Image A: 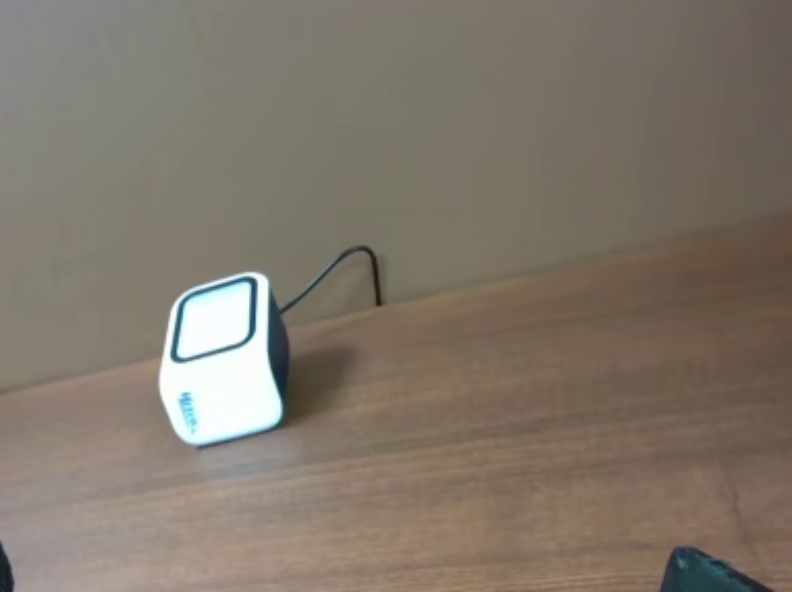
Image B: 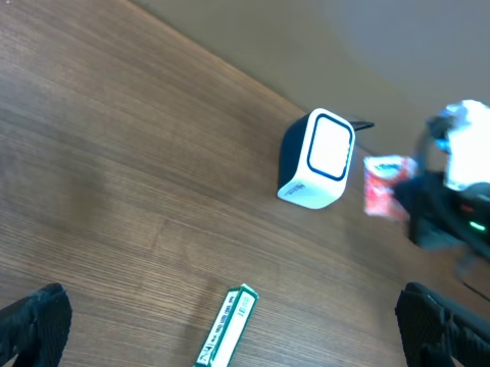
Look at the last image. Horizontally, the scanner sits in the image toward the right.
